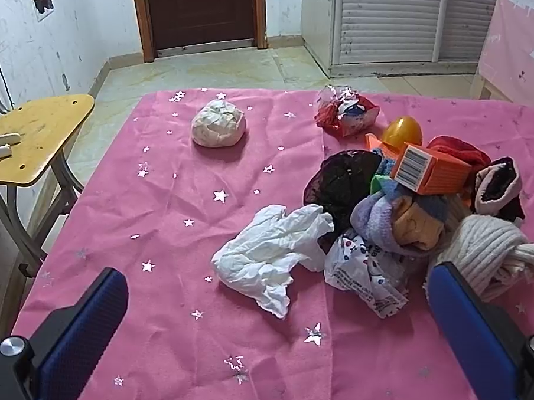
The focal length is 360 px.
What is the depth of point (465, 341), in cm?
8.0
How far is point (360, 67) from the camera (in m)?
2.14
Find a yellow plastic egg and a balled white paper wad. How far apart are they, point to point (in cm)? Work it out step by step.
Yellow plastic egg: pixel (401, 133), depth ≈ 32.2 cm
Balled white paper wad: pixel (218, 124), depth ≈ 34.1 cm
Offset across the image ≈ 17.1 cm
Depth offset = 34.1 - 32.2 = 1.9 cm
Straight-line distance = √(offset across the image² + depth offset²) = √(17.1² + 1.9²) = 17.2 cm
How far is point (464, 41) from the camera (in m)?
2.17
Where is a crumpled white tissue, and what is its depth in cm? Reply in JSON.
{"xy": [274, 256], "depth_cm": 23.7}
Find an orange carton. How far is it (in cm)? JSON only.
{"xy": [430, 171], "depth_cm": 19.3}
